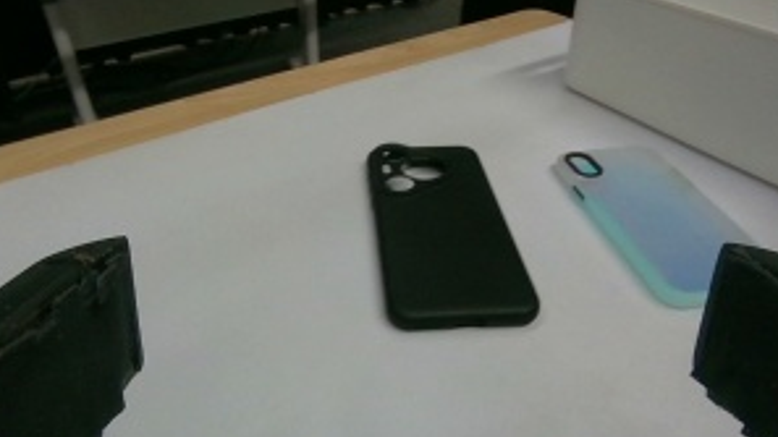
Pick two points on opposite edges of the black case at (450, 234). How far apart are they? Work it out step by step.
Actual size ≈ 7.5 cm
Edges: (379, 245), (506, 227)
Apparent size = √((506 - 379)² + (245 - 227)²) = 128 px
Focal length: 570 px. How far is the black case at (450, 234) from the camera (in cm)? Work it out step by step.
Depth = focal length × actual size / apparent size = 570 × 7.5 / 128 = 33.4 cm
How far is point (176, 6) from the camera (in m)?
1.652
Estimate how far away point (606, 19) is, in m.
0.434
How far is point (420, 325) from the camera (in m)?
0.279
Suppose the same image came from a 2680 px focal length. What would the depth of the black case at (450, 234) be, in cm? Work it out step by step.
Depth = focal length × actual size / apparent size = 2680 × 7.5 / 128 = 157.0 cm
